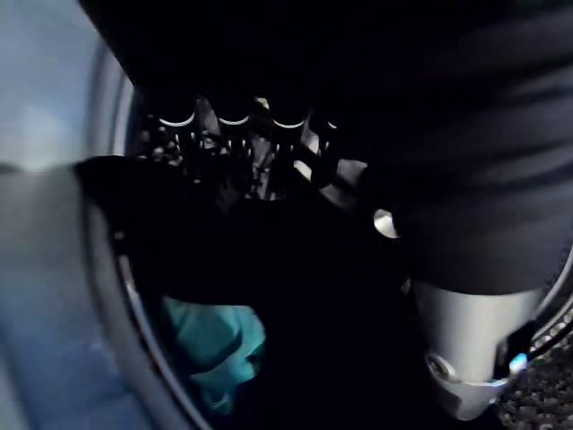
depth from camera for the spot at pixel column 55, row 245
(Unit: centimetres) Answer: 10.7 centimetres
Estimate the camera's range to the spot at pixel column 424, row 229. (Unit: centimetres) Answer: 6.5 centimetres
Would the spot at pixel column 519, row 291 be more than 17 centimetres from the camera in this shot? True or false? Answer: False
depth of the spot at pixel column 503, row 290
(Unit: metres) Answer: 0.071 metres
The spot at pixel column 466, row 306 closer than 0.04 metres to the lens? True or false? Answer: False
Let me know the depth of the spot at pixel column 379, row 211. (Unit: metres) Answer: 0.138 metres
